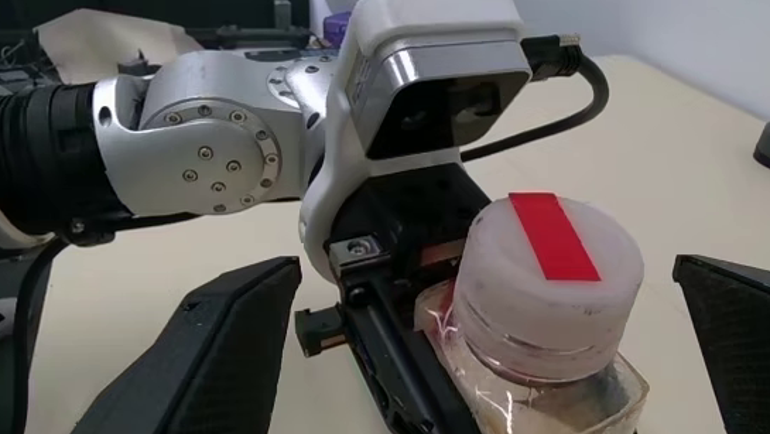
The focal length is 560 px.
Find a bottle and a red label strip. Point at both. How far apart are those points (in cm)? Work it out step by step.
Bottle: pixel (526, 341), depth ≈ 11.8 cm
Red label strip: pixel (560, 252), depth ≈ 12.0 cm
Offset across the image ≈ 2.0 cm
Depth offset = 12.0 - 11.8 = 0.2 cm
Distance = √(offset across the image² + depth offset²) = √(2.0² + 0.2²) = 2.0 cm
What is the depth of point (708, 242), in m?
0.448
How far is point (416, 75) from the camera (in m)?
0.135
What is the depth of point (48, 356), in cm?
30.5
